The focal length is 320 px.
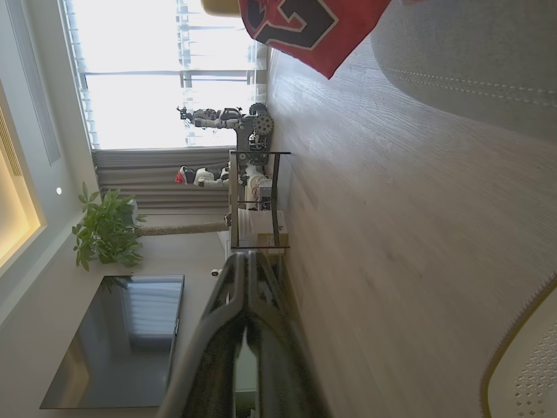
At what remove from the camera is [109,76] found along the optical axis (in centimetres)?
342.4

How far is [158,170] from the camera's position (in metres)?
3.802

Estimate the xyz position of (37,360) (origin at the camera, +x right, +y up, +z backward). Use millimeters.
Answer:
(-1915, -1215, -2323)

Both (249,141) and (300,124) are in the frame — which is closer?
(300,124)

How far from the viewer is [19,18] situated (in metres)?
2.786

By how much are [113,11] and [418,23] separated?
3.909 m

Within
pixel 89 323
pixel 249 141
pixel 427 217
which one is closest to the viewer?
pixel 427 217

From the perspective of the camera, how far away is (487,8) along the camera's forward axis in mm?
197

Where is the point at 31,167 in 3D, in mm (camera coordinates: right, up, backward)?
(-2480, 418, -2942)

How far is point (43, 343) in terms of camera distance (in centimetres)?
246.5

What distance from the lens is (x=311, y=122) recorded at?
1.829m

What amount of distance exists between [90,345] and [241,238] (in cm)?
152.3

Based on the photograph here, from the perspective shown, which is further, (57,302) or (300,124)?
(57,302)

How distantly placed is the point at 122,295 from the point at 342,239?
242.1 centimetres

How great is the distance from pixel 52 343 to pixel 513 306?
3122 mm

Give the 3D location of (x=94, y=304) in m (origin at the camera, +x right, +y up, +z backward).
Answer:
(-1.712, -0.894, -2.808)

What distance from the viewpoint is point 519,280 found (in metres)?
0.576

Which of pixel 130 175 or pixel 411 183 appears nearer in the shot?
pixel 411 183

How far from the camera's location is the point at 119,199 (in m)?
3.584

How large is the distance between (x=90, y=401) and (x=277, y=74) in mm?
2919

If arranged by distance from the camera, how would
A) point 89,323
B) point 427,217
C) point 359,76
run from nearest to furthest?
point 427,217, point 359,76, point 89,323

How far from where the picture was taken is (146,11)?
3.178 metres

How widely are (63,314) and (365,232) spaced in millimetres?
2906
